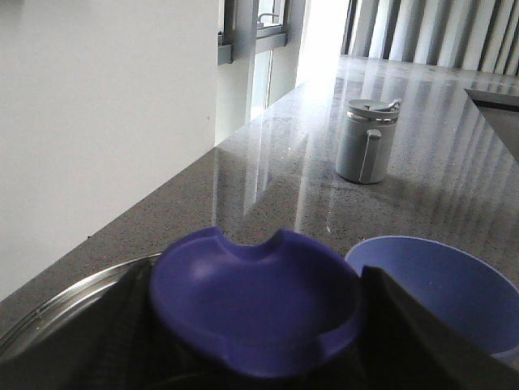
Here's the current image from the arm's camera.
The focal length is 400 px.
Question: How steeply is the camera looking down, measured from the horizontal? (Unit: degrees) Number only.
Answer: 28

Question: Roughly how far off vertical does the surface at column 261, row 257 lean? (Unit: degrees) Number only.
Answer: 73

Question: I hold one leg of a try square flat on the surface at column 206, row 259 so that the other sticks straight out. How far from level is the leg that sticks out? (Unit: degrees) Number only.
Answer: 56

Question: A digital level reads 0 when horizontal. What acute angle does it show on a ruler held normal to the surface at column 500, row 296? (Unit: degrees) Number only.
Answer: 23

